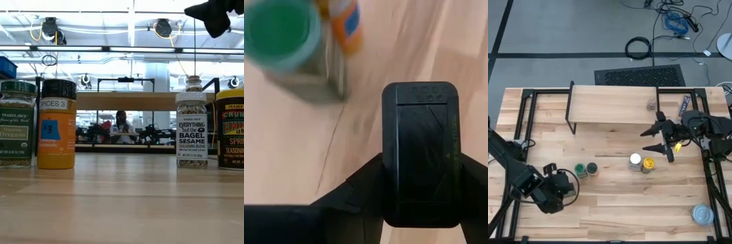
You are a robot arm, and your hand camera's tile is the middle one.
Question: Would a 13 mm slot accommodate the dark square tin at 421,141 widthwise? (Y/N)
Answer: N

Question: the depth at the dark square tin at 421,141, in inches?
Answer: 3.4

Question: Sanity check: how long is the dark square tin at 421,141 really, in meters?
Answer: 0.056

